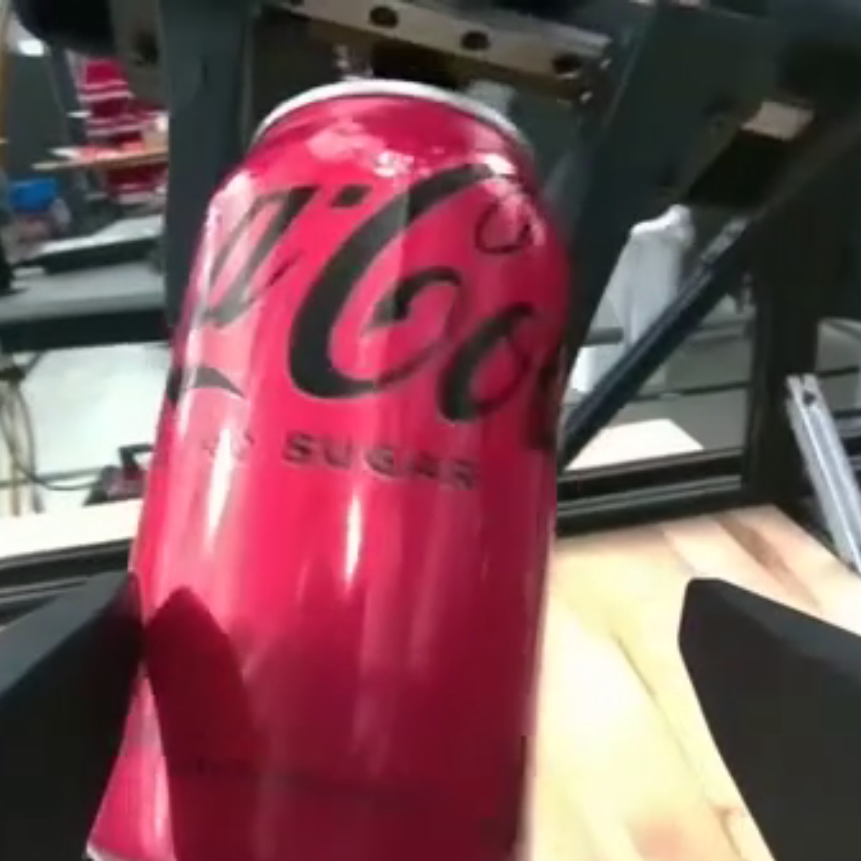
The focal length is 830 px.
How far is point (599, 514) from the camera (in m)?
0.650
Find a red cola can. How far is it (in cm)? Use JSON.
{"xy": [341, 550], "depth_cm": 10.0}
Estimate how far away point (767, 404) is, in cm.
61.7
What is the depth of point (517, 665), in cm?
10.7
